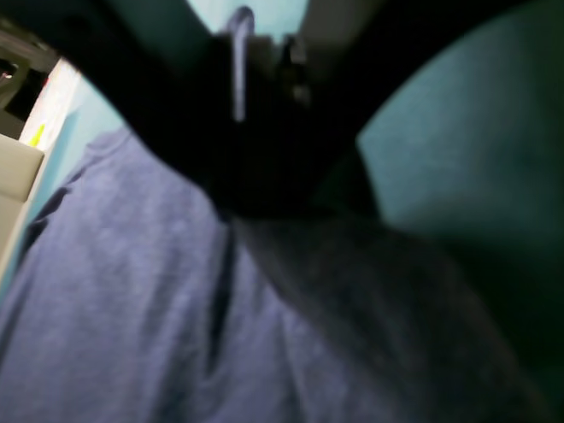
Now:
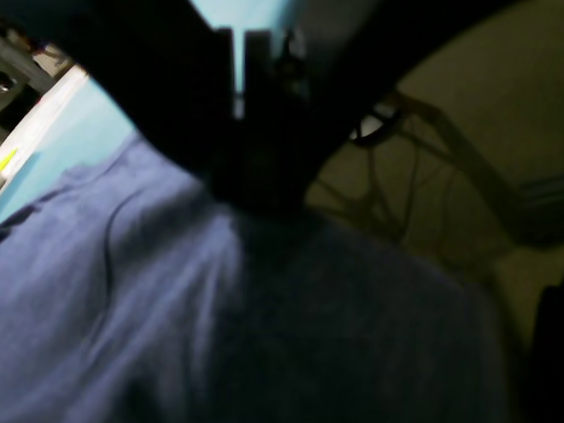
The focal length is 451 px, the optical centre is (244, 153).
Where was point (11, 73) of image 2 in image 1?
[11, 59]
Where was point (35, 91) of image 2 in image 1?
[40, 73]
